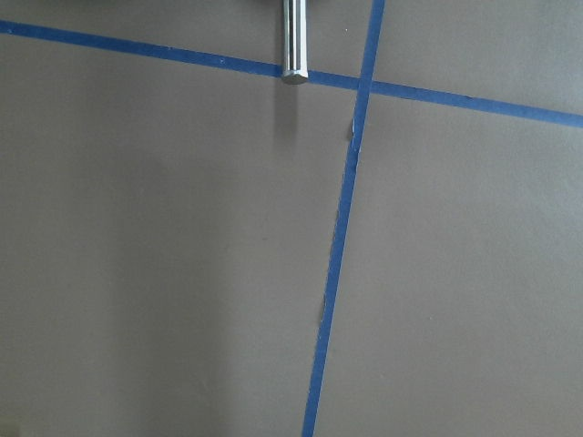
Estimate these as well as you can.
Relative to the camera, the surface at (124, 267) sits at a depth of 14 inches.
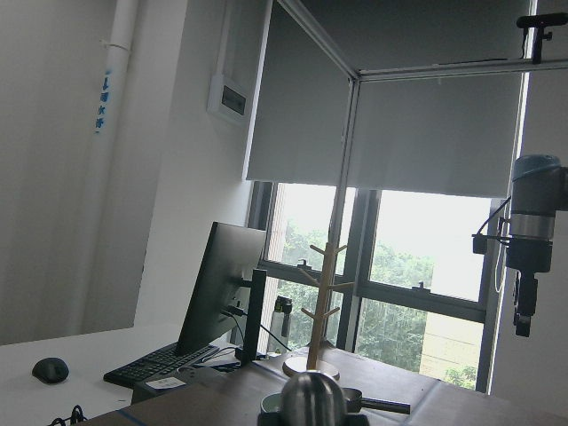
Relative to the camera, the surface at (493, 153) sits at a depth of 92 inches.
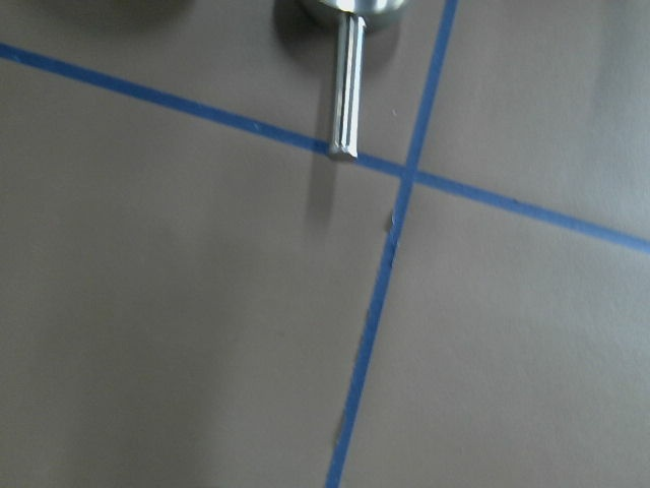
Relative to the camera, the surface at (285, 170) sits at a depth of 14 inches.
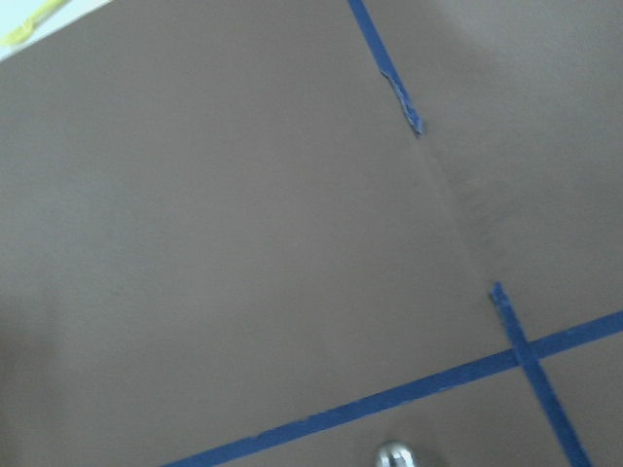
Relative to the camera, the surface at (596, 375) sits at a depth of 9 inches.
